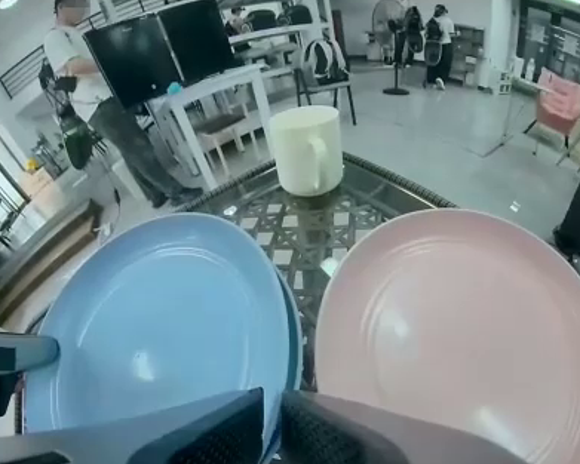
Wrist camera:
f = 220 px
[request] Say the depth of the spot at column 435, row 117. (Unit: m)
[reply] 2.253m
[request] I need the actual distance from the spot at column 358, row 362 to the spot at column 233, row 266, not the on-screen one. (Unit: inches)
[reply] 4.3in
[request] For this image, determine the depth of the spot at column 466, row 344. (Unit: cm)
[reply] 12.7cm
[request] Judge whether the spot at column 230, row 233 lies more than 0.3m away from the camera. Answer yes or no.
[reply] no
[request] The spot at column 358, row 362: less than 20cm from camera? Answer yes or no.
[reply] yes
